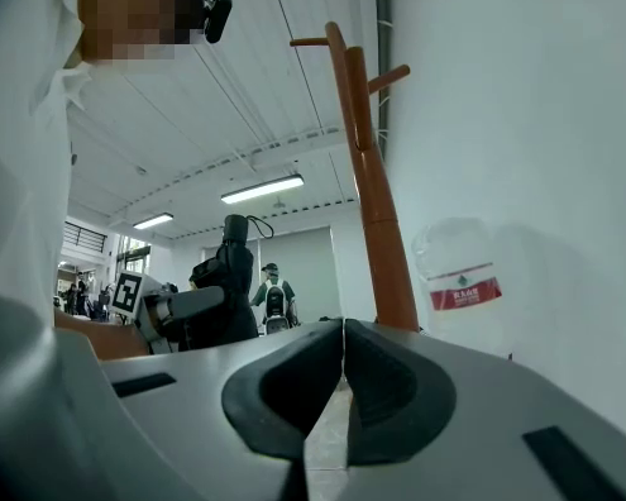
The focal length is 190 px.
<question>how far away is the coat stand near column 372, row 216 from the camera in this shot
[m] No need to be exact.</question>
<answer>0.16 meters</answer>
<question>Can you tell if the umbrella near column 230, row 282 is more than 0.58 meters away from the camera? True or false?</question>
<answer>false</answer>
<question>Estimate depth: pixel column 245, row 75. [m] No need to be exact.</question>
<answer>1.22 meters</answer>
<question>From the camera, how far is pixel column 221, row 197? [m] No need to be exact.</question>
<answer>2.52 meters</answer>
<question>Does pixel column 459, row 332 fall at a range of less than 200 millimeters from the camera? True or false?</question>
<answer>false</answer>
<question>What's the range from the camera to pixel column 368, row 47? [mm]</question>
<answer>864 millimeters</answer>
